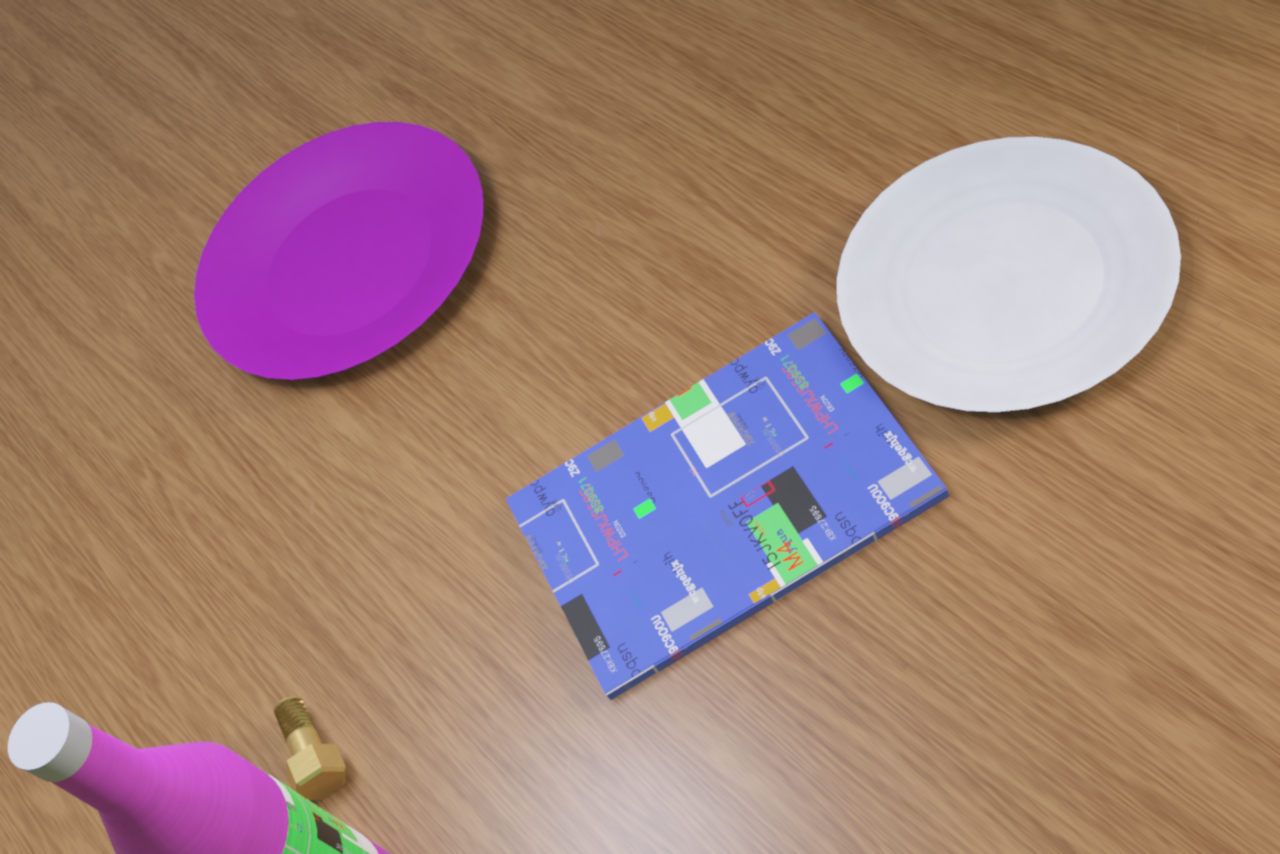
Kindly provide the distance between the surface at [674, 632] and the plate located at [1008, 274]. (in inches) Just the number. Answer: 12.4
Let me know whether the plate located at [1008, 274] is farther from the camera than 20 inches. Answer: yes
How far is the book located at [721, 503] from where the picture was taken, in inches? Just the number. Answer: 37.9
